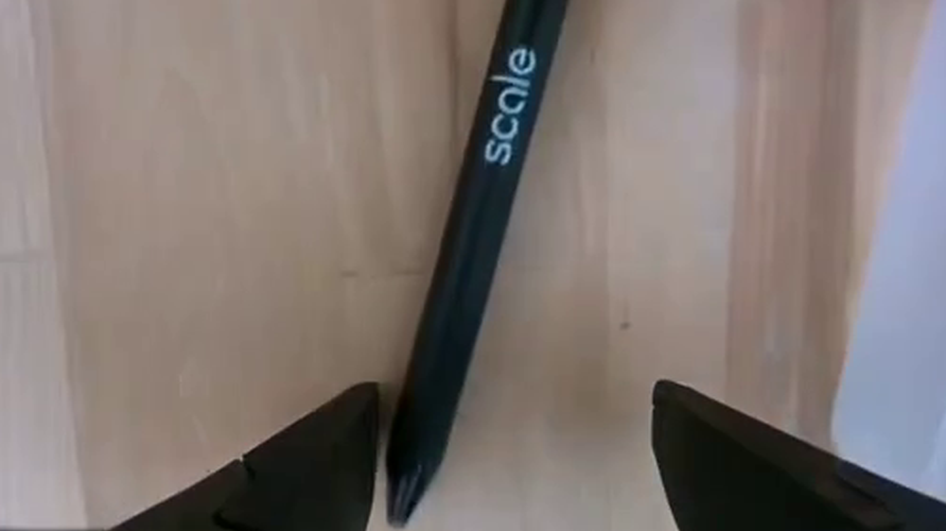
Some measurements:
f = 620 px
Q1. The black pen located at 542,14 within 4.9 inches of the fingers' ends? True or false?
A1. true

